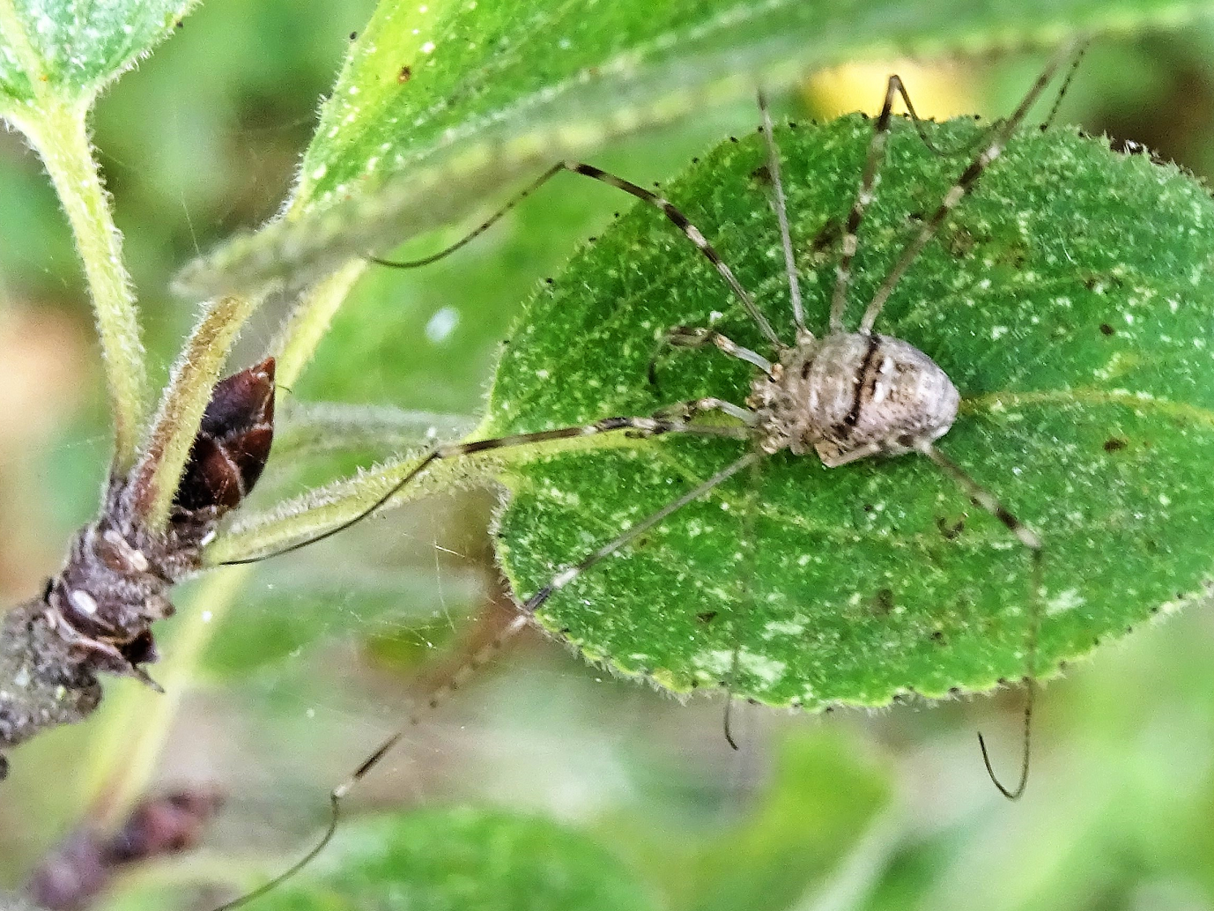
Q1. Sanity check: how long is the harvestman seen at column 779, row 413 really? Use a full sentence.
A1. The true length of the harvestman seen at column 779, row 413, not its pixel size, is 4.1 cm.

Q2. In the actual world, the harvestman seen at column 779, row 413 is how far from the green leaf seen at column 1053, row 422? Use a full sentence.
A2. A string stretched from the harvestman seen at column 779, row 413 to the green leaf seen at column 1053, row 422 would measure 1.1 cm.

Q3. Not the length, the width: how wide is the harvestman seen at column 779, row 413? Use a full sentence.
A3. The breadth of the harvestman seen at column 779, row 413 is about 2.6 cm.

Q4. Camera distance of the green leaf seen at column 1053, row 422? Use a full sentence.
A4. In camera coordinates, the green leaf seen at column 1053, row 422 has a depth of 4.1 cm.

